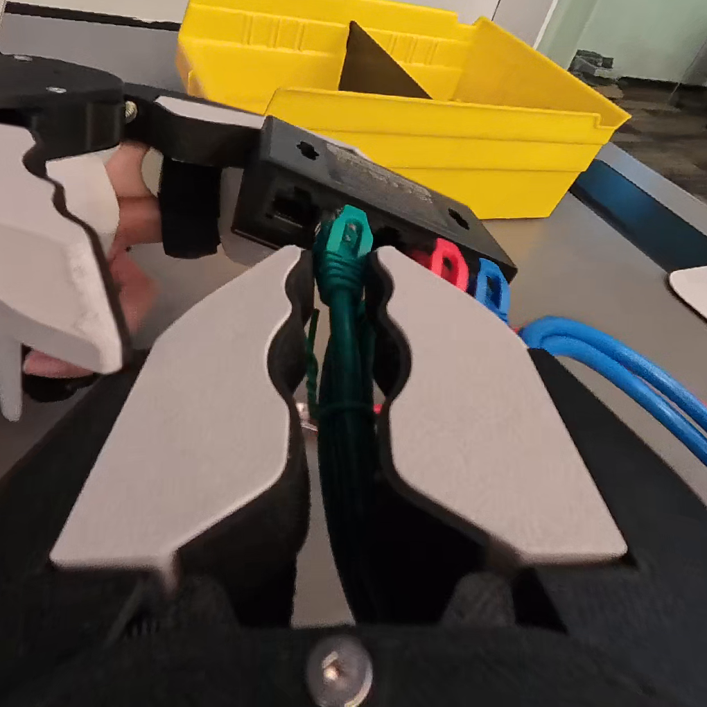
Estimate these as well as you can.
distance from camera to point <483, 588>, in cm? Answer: 6.4 centimetres
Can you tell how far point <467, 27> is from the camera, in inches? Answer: 20.1 inches
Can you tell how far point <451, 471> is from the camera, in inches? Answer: 3.0 inches
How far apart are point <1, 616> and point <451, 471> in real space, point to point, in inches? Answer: 2.1 inches
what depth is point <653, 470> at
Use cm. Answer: 7.7 centimetres
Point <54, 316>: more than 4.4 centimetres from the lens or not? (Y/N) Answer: Y
